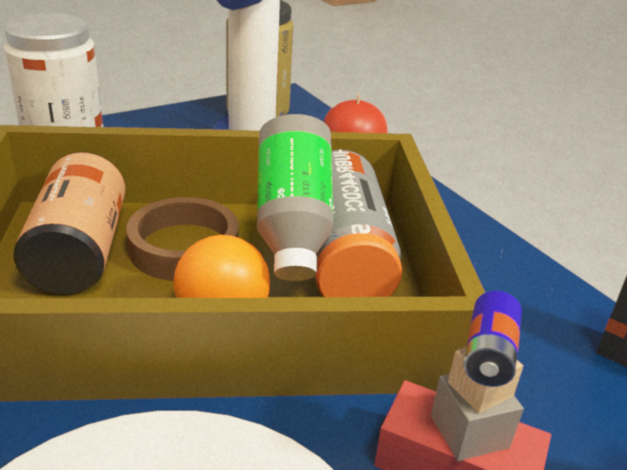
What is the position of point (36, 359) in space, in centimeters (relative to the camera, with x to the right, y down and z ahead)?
(-17.4, 7.8, 43.4)

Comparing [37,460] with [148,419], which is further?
[148,419]

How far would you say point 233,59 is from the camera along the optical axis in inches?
26.85

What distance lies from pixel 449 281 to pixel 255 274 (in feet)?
0.451

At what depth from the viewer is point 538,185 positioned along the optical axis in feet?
7.230

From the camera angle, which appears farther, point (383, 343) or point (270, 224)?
point (270, 224)

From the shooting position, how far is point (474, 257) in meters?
0.625

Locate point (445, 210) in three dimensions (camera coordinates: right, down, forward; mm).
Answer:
(104, -19, 545)

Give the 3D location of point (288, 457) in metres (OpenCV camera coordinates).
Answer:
(-0.015, 0.131, 0.409)

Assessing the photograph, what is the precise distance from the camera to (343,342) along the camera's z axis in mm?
449

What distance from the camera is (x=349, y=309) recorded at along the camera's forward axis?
1.428ft

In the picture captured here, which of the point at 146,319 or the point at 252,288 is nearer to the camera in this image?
the point at 146,319

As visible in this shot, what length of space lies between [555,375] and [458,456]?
5.97 inches

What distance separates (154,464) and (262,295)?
14.0cm

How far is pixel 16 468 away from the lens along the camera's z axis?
15.30 inches

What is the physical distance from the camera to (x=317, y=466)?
40.3 cm

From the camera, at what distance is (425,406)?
424 millimetres

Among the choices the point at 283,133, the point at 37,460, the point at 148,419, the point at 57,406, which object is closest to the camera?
the point at 37,460

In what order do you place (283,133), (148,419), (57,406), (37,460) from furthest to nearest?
1. (283,133)
2. (57,406)
3. (148,419)
4. (37,460)

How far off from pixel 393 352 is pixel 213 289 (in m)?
0.130

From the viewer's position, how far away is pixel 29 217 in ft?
1.738

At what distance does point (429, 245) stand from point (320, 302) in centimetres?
14.0

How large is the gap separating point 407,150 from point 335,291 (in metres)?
0.170
